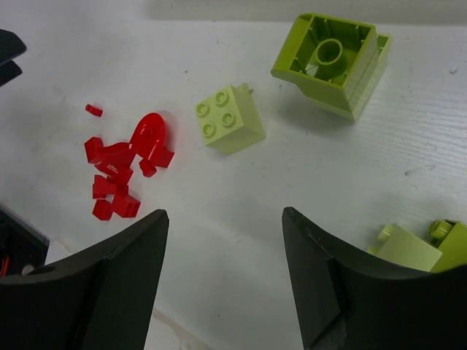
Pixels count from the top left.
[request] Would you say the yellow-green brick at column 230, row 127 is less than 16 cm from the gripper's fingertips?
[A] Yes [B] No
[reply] A
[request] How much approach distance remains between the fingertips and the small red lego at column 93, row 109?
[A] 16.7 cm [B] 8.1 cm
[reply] A
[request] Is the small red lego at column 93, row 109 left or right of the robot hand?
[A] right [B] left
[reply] B
